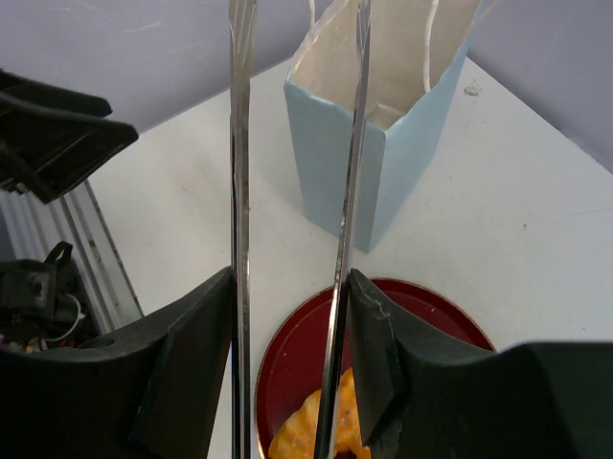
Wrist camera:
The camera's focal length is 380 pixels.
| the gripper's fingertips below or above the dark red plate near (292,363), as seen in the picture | above |
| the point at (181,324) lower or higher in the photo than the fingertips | lower |
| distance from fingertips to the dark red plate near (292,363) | 36.6 centimeters |
